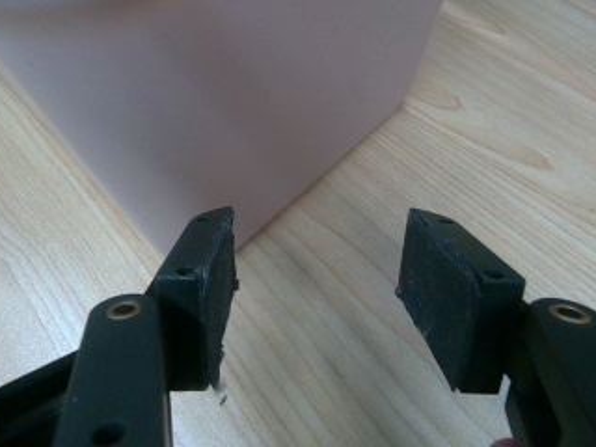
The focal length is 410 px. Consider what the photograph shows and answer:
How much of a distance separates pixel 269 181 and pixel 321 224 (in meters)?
0.036

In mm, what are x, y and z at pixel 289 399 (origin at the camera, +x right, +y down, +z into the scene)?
(-3, 64, 148)

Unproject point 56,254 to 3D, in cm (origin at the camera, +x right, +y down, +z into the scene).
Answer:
(-10.6, 1.4, 17.2)

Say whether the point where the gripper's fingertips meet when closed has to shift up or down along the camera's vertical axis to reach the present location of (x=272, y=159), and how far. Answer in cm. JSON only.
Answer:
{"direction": "up", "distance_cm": 3.0}

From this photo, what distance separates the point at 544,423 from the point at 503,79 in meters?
0.204

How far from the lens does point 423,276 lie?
0.312ft

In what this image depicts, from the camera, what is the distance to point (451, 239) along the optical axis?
3.45 inches

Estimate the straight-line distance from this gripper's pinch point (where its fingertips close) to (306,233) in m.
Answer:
0.065

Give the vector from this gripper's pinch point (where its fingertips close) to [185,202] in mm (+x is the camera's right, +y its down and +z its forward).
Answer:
(-39, -13, 13)

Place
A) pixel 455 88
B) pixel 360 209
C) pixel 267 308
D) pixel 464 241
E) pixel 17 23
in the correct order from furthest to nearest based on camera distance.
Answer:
1. pixel 455 88
2. pixel 360 209
3. pixel 267 308
4. pixel 464 241
5. pixel 17 23

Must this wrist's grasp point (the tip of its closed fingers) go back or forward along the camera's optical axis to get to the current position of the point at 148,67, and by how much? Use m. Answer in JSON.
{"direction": "back", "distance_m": 0.028}

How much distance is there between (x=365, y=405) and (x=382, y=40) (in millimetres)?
134

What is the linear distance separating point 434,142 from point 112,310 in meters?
0.175

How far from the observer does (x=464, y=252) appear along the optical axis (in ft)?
0.269

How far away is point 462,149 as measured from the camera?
19.9 cm

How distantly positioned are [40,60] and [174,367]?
6.1 cm

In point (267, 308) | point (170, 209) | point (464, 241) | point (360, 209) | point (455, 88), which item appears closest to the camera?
point (464, 241)

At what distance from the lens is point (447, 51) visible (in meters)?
0.230

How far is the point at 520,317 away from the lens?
73mm

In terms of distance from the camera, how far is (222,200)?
13.3 cm

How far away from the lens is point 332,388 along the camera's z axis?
0.491 ft

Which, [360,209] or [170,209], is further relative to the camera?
[360,209]

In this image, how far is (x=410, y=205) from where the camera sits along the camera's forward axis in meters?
0.185

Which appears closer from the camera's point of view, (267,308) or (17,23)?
(17,23)

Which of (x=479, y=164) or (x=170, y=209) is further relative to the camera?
(x=479, y=164)

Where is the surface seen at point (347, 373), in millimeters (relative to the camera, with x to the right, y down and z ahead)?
(18, 56, 152)

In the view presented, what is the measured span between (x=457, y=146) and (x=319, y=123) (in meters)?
0.082
